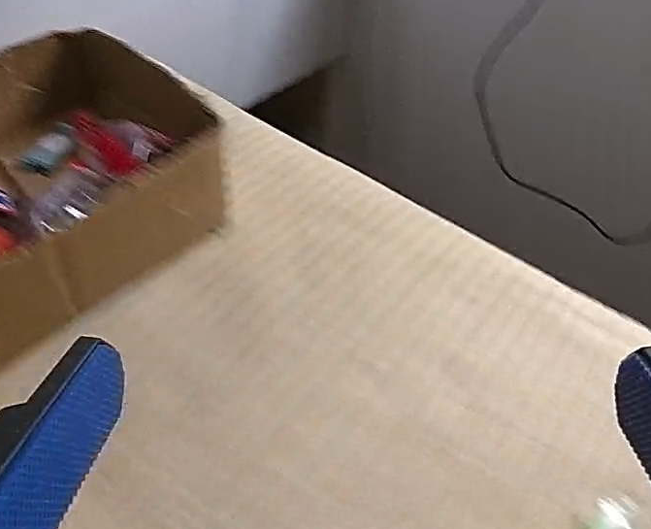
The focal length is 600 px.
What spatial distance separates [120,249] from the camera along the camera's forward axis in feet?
0.846

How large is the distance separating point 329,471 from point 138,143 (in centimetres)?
16.7

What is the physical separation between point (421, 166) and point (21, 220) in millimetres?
509

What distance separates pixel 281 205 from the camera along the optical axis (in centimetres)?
32.6

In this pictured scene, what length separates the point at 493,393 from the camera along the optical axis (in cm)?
25.2

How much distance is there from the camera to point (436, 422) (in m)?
0.242

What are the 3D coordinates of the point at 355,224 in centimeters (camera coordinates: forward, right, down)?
(31.9, 1.6, -2.1)

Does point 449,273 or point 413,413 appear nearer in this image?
point 413,413

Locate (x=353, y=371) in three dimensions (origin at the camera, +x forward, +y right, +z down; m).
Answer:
(0.258, 0.012, 0.047)

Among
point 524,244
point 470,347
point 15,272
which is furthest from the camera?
point 524,244

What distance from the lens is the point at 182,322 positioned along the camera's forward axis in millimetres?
270

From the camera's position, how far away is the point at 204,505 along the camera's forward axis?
0.213 metres

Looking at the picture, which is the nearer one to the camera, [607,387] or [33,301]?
[33,301]

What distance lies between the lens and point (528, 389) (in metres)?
0.253

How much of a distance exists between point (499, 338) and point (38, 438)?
227mm

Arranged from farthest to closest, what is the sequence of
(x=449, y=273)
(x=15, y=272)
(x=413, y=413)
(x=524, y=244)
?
(x=524, y=244) > (x=449, y=273) > (x=413, y=413) > (x=15, y=272)

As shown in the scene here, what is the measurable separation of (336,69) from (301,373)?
1.785 ft

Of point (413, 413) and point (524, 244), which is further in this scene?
point (524, 244)

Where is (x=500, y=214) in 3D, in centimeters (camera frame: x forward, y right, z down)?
(65.6, 19.7, -5.4)

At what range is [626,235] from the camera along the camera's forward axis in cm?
57.5

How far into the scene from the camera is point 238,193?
0.331 meters

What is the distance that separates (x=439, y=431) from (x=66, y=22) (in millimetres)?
383

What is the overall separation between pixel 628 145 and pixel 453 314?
358 millimetres
